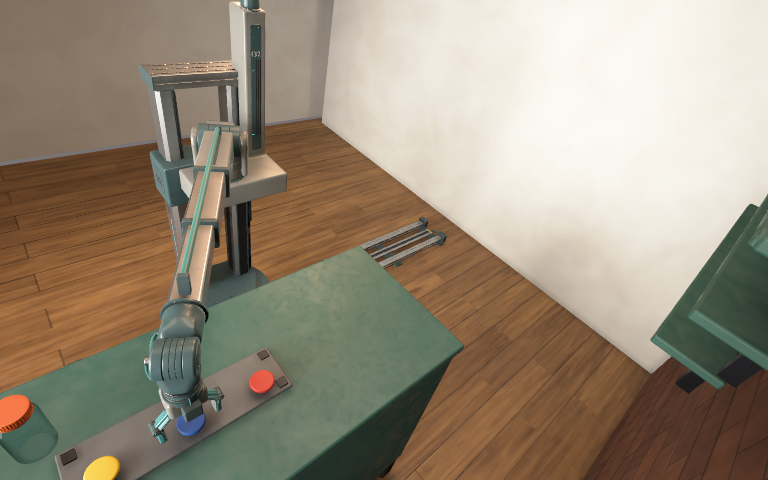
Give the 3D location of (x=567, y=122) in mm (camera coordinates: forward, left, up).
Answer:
(2334, -1081, 692)

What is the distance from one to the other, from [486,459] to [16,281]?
2526 mm

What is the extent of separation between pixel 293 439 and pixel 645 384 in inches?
90.86

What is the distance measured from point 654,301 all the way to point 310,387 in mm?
2186

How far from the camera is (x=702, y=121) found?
187.5 centimetres

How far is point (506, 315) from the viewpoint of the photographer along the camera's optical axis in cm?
256.5

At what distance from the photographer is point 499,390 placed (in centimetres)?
212.9

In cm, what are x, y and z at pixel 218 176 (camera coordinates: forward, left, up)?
(112.5, 47.0, 18.0)

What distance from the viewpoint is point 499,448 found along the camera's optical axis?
6.188 feet

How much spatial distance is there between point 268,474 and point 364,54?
10.919 feet

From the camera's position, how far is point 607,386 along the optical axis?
2.290 metres

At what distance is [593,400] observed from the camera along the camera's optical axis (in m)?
2.198

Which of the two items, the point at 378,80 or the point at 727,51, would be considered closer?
the point at 727,51

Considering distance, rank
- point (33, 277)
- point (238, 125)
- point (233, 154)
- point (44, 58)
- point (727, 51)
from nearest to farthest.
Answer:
point (233, 154), point (238, 125), point (727, 51), point (33, 277), point (44, 58)

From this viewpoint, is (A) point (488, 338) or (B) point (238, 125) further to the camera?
(A) point (488, 338)

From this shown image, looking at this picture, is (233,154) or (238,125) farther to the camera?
(238,125)

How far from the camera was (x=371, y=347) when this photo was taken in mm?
1081

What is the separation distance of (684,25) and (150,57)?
10.963 feet

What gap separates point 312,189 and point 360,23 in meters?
1.464

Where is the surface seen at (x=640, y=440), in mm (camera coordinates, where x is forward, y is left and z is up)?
(1531, -992, -775)

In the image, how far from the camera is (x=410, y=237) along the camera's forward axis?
294.8cm

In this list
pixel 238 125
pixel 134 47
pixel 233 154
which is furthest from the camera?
pixel 134 47

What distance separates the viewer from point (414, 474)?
5.656 ft
